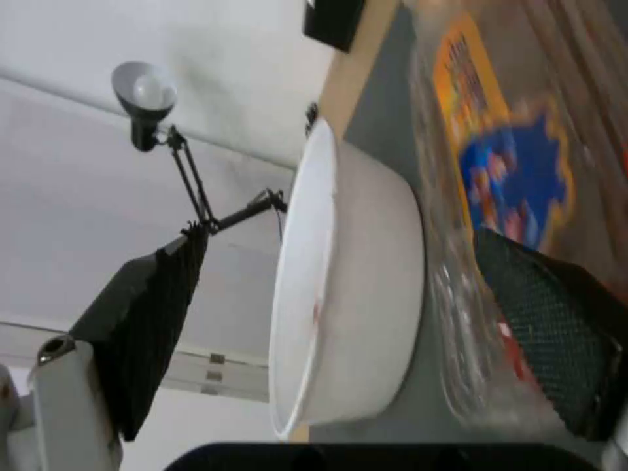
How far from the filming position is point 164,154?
1.03m

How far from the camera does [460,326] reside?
0.700 feet

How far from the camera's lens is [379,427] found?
0.29m

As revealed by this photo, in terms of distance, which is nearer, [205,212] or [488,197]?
[488,197]

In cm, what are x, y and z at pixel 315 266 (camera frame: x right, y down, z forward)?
(0.1, 3.2, 43.2)

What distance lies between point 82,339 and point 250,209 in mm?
786

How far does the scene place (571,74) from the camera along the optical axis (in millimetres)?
158

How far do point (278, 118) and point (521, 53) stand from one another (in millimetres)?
791

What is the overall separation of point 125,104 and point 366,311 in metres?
0.67

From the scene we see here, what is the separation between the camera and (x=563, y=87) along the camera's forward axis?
0.16m

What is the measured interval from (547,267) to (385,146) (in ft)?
1.00

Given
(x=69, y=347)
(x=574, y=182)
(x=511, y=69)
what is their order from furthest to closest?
(x=511, y=69) → (x=574, y=182) → (x=69, y=347)

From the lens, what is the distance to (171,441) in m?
0.85

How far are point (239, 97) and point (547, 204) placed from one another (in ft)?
2.74

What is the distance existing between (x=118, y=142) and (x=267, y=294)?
2.017 feet

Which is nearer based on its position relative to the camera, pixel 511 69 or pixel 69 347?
pixel 69 347

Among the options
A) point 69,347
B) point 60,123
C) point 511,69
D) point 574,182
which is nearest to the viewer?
point 69,347

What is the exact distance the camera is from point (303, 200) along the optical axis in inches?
16.07

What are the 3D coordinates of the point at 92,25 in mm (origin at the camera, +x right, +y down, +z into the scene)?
(-528, -372, 752)

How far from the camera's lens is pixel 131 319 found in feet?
0.27

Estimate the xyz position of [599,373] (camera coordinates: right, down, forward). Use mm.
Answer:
(63, 23, 70)

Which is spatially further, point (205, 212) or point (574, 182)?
point (205, 212)

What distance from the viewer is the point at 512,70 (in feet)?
0.62
